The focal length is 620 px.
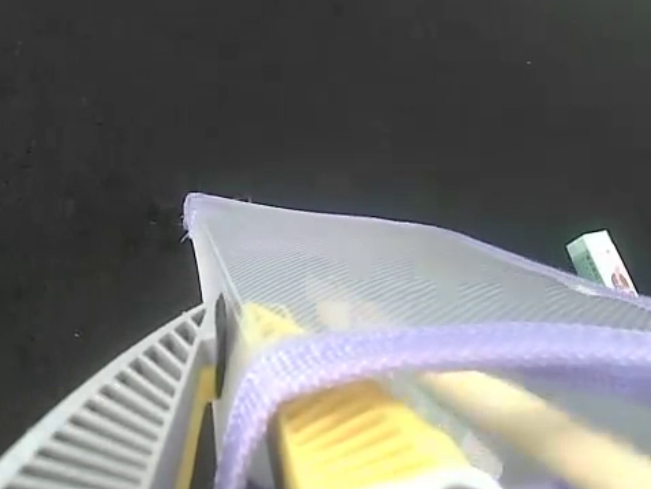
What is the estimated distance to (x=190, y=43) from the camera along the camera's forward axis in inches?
12.02

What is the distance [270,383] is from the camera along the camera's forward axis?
0.321ft

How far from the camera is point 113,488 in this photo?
8.3cm

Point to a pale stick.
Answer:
(552, 426)

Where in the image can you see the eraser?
(602, 260)

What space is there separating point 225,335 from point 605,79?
31.8cm

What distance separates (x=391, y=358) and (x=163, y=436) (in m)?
0.039

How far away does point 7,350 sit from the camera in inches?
9.71

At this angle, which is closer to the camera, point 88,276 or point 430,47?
point 88,276

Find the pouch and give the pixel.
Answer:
[415,283]

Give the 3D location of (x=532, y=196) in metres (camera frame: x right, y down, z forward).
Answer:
(0.108, -0.025, 0.330)

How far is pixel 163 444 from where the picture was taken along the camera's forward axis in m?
0.092

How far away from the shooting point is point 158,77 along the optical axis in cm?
29.6

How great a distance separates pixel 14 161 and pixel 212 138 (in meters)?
0.089

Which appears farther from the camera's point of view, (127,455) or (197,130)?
(197,130)

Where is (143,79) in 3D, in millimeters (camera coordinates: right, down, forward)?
(-88, -80, 294)

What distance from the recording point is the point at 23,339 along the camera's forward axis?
249mm

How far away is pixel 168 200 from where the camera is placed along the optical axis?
281 mm

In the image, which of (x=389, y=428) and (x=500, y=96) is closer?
(x=389, y=428)
